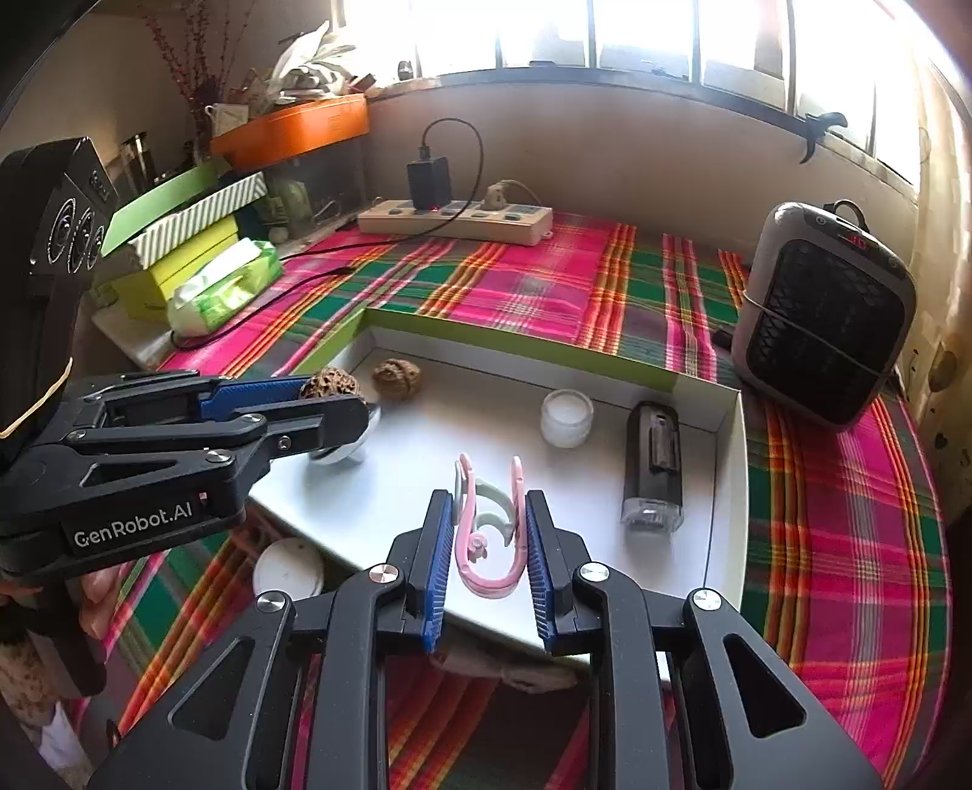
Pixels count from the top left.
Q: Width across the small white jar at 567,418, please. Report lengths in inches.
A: 1.1 in
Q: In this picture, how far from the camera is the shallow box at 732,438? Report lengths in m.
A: Estimated at 0.157 m.
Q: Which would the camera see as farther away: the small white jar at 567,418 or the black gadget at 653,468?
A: The small white jar is the farther one.
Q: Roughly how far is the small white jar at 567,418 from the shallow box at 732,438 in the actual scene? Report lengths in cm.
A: Around 8.8 cm.
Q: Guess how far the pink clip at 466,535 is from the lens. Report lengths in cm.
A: Estimated at 10.7 cm.
